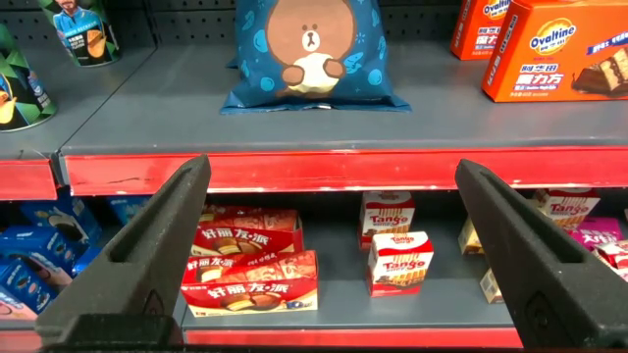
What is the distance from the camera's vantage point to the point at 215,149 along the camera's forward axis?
0.319 m

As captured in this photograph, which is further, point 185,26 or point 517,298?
point 185,26

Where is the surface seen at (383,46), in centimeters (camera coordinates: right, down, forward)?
(7.7, -14.1, 34.7)

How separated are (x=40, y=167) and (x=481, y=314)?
2.319 feet

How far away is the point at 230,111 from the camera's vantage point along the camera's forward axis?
14.35 inches

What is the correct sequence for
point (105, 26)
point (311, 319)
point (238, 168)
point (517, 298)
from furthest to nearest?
point (311, 319)
point (105, 26)
point (238, 168)
point (517, 298)

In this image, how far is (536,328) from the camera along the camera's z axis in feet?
0.258

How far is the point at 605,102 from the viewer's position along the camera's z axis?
0.367m

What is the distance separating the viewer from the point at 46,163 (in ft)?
1.007

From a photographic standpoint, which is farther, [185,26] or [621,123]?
[185,26]

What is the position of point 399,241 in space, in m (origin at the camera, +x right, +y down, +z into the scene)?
(0.155, 0.118, 0.566)

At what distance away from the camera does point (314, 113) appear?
36.6 cm

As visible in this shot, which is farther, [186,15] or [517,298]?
[186,15]

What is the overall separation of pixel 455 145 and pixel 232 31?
39.1cm

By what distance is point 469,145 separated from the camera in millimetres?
323

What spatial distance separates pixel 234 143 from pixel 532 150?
0.299m

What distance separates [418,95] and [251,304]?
0.454m

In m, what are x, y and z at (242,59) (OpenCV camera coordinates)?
(-0.074, -0.123, 0.337)

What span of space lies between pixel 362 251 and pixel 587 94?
464mm

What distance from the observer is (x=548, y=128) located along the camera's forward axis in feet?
1.074

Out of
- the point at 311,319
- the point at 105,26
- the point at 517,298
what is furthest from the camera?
the point at 311,319

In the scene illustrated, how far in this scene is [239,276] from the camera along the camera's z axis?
0.539m

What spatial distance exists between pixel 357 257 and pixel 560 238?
2.026 feet
